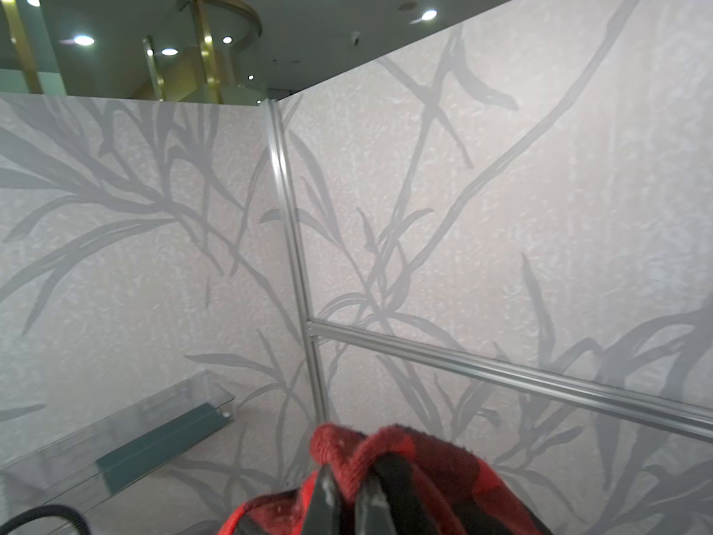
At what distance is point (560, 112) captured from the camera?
20.07 inches

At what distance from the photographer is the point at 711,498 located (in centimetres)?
51.3

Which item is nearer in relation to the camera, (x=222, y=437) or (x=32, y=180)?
(x=32, y=180)

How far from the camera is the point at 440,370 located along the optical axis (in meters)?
0.76

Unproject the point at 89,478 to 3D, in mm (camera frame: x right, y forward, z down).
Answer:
(-497, 607, 369)

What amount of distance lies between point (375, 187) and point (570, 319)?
0.42 metres

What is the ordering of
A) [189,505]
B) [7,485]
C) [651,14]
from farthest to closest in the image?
[189,505], [7,485], [651,14]

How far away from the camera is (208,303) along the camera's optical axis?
2.544 ft

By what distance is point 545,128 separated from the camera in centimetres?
52.5

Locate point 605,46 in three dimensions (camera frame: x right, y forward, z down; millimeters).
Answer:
(315, 465, -262)

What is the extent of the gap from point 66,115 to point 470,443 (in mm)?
964

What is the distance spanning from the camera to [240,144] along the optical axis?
32.15 inches

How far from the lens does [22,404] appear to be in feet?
1.76

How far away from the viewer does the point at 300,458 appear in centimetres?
100.7

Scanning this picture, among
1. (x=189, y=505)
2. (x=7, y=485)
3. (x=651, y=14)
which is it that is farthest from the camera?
(x=189, y=505)

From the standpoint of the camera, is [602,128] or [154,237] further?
[154,237]

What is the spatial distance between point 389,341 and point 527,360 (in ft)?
0.95

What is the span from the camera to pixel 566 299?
0.57m

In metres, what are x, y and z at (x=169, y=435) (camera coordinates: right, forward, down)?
(-0.374, 0.661, 0.314)

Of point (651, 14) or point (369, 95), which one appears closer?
point (651, 14)

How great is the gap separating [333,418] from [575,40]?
3.212 ft

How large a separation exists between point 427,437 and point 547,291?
0.56m

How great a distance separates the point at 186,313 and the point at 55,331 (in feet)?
0.73
